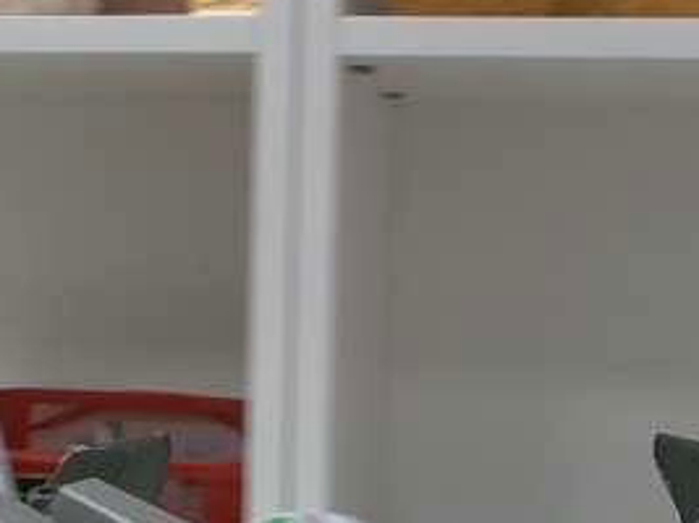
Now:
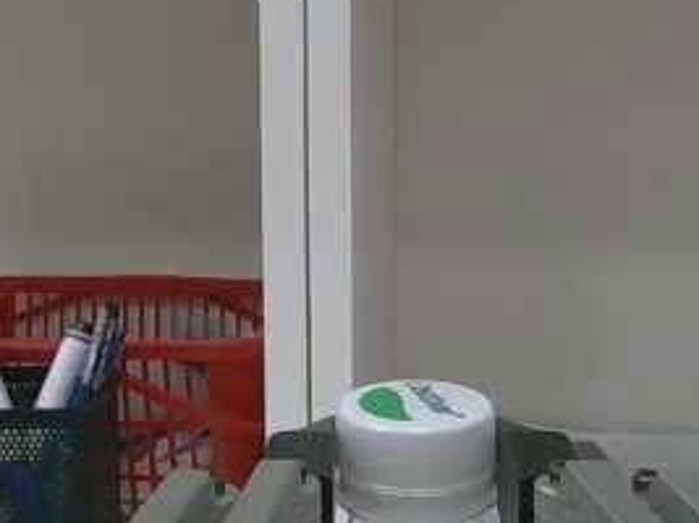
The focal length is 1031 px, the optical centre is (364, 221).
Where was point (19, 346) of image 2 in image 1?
[32, 458]
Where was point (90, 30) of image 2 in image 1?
[116, 165]
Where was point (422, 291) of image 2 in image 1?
[412, 417]
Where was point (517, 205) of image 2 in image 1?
[502, 338]
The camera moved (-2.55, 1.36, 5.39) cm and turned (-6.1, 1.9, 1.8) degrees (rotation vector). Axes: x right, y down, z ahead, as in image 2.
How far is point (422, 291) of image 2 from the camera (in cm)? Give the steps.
In image 1: (412, 417)
Lens distortion: small
With the camera's turn undone = (412, 417) rotated by (6.1, -1.9, -1.8) degrees = (382, 304)
Parallax in x = 382 − 422 = -40 px
Pixels from centre = 382 − 364 = 18 px
Depth = (focal length × move right − pixels from centre × move ahead) / parallax = (1031 × (-2.55) − 18 × 5.39) / (-40) = (-2629.05 − 97.02) / (-40) = -2726.07 / (-40) = 68.2 cm
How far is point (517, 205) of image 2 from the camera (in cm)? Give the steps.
In image 1: (502, 338)
Lens distortion: small
With the camera's turn undone = (502, 338) rotated by (6.1, -1.9, -1.8) degrees = (468, 224)
Parallax in x = 468 − 517 = -49 px
Pixels from centre = 468 − 364 = 104 px
Depth = (focal length × move right − pixels from centre × move ahead) / parallax = (1031 × (-2.55) − 104 × 5.39) / (-49) = (-2629.05 − 560.56) / (-49) = -3189.61 / (-49) = 65.1 cm
